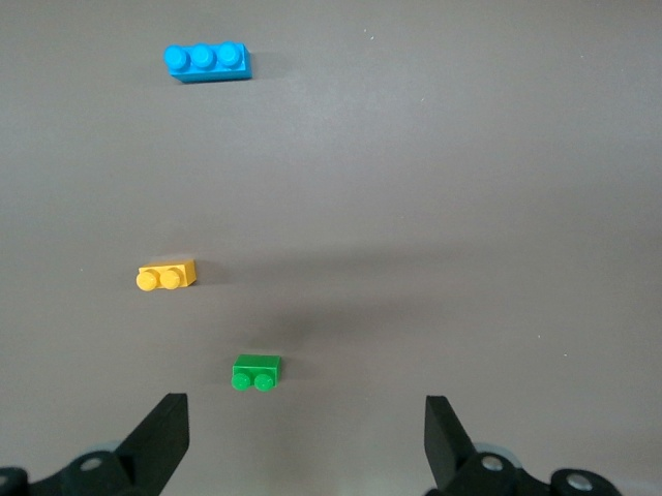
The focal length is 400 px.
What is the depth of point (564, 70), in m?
0.524
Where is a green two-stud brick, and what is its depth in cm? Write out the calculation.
Position in the image: (259, 371)
Edge pixels: (233, 372), (279, 373)
Apparent span = sqrt((279 - 233)^2 + (373 - 372)^2) = 46 px
Physical span: about 6.5 cm
Distance = focal length * physical span / apparent span = 400 * 6.5 / 46 = 56.5 cm
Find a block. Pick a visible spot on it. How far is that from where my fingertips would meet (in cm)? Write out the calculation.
Where the fingertips would meet: pixel (309, 403), depth: about 16.4 cm
Block: pixel (203, 62), depth: about 47.5 cm
Ahead = object depth - fingertip depth = 47.5 - 16.4 = 31.1 cm
Right of the fingertips: about -14.6 cm
Down from the fingertips: about -28.9 cm
Distance = sqrt(ahead^2 + right^2 + down^2) = sqrt(31.1^2 + (-14.6)^2 + (-28.9)^2) = 44.9 cm
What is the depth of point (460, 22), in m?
0.512
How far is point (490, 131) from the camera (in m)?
0.539
